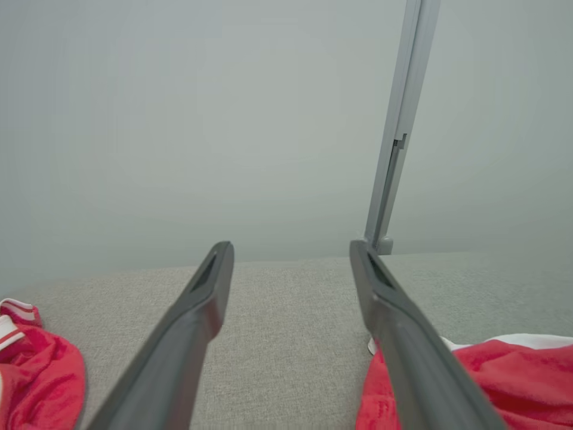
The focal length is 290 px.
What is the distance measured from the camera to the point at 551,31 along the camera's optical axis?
1.894 feet

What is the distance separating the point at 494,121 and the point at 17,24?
908 mm

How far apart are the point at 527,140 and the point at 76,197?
3.297ft

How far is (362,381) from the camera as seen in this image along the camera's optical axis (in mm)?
233

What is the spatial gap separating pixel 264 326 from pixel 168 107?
1.402 ft

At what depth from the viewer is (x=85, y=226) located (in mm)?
593

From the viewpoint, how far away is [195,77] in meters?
0.517

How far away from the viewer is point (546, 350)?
224 millimetres

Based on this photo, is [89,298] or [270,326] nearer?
[270,326]

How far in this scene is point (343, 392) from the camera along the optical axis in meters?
0.226

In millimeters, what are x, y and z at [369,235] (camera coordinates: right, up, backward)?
(208, -52, -722)

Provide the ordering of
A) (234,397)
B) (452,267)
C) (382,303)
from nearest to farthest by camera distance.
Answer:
(382,303) < (234,397) < (452,267)

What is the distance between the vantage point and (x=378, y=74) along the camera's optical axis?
567 millimetres

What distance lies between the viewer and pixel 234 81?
1.740 ft

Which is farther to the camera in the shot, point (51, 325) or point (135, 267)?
point (135, 267)

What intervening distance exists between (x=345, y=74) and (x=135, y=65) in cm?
36.7

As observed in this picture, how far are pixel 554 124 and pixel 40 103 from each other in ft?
3.522

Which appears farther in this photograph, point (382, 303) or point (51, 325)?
point (51, 325)

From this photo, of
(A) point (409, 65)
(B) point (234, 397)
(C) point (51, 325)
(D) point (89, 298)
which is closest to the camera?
(B) point (234, 397)

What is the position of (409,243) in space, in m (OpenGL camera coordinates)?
(0.328, -0.077, -0.762)

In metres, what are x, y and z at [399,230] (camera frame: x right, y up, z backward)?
(0.289, -0.040, -0.738)

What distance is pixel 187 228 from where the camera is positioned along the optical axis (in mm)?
631

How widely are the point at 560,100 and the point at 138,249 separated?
1.018 meters
